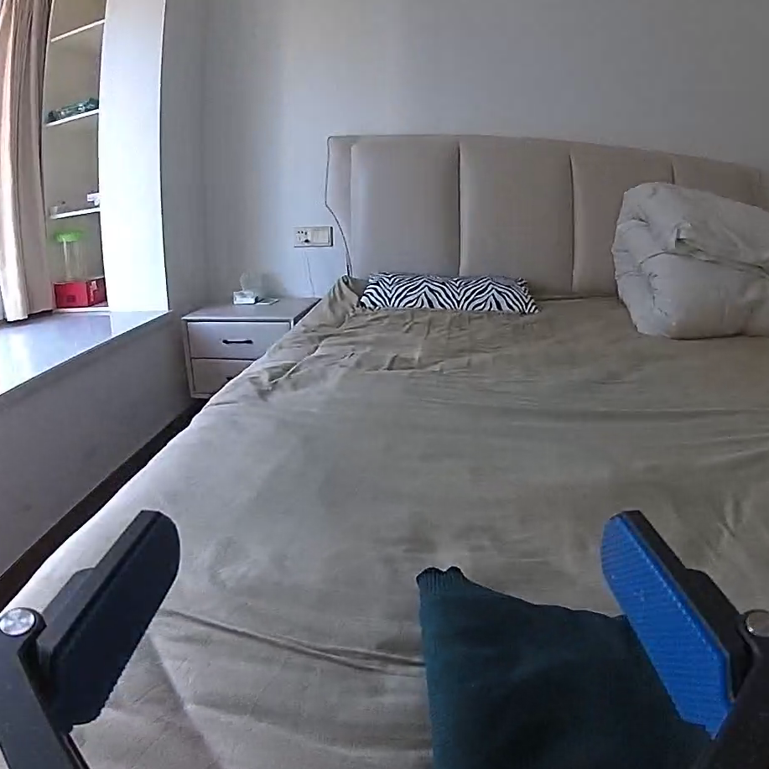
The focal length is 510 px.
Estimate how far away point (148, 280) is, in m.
2.128
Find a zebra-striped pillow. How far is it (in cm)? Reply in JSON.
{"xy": [445, 293], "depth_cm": 178.0}
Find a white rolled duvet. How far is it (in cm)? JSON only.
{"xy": [713, 268], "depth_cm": 123.7}
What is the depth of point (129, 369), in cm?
173.8
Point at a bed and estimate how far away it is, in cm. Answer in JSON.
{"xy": [470, 453], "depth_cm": 67.7}
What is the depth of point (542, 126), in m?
2.070
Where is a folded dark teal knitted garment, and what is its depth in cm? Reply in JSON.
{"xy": [520, 720], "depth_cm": 25.2}
